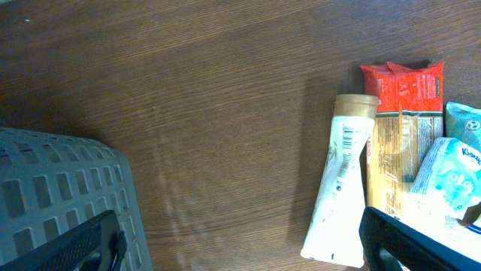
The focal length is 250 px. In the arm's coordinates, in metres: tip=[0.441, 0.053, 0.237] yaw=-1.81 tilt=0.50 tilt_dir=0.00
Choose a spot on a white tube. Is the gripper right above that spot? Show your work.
White tube: at (333, 245)
Spot straight below the gripper: (263, 165)
Error right in the picture ≈ 0.090 m
Error up in the picture ≈ -0.099 m
Picture right, in the arm's axes = (cos(yaw), sin(yaw)) = (cos(-1.81), sin(-1.81)) = (-0.237, -0.972)
Picture up, in the arm's axes = (-sin(yaw), cos(yaw)) = (0.972, -0.237)
Move = error right × picture right + error up × picture up = 0.090 × (-0.237, -0.972) + (-0.099) × (0.972, -0.237) = (-0.118, -0.064) m
Goal = tip + move = (0.441, 0.053) + (-0.118, -0.064) = (0.323, -0.011) m
Length of the move = √((-0.118)² + (-0.064)²) = 0.134 m
Lined up (within 0.02 m)? 0.134 ≥ 0.02, so no
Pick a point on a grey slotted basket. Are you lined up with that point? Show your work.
Grey slotted basket: at (65, 174)
Spot straight below the gripper: (263, 165)
Error right in the picture ≈ -0.173 m
Error up in the picture ≈ 0.002 m
Picture right, in the arm's axes = (cos(yaw), sin(yaw)) = (cos(-1.81), sin(-1.81)) = (-0.237, -0.972)
Picture up, in the arm's axes = (-sin(yaw), cos(yaw)) = (0.972, -0.237)
Move = error right × picture right + error up × picture up = -0.173 × (-0.237, -0.972) + 0.002 × (0.972, -0.237) = (0.043, 0.168) m
Goal = tip + move = (0.441, 0.053) + (0.043, 0.168) = (0.484, 0.221) m
Length of the move = √(0.043² + 0.168²) = 0.173 m
Lined up (within 0.02 m)? 0.173 ≥ 0.02, so no
